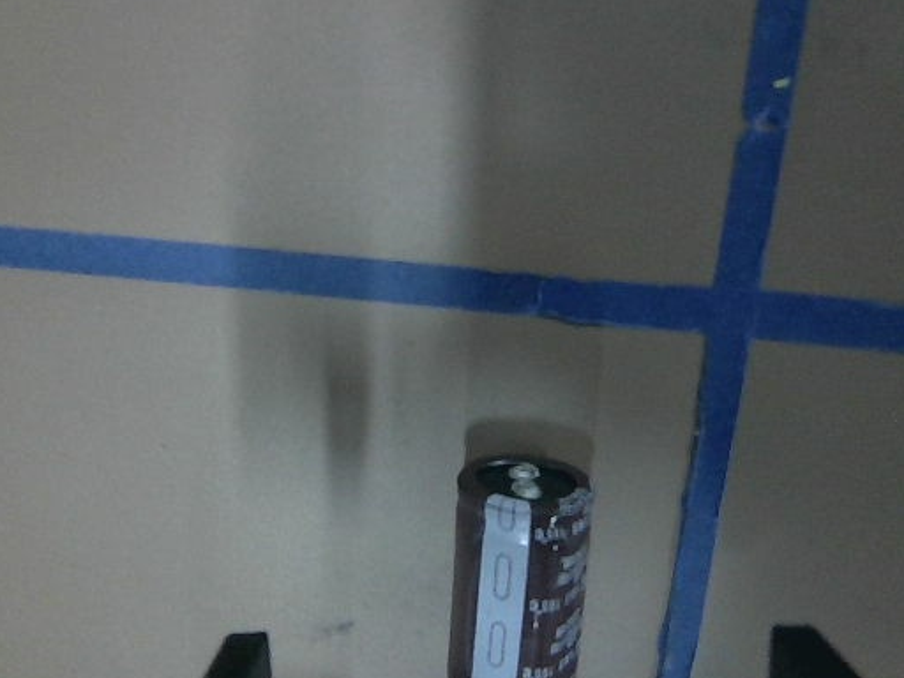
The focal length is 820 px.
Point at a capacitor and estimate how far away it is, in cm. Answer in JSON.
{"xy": [523, 585], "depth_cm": 16.8}
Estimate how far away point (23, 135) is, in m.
0.19
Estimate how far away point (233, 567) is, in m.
0.21
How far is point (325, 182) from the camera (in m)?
0.18
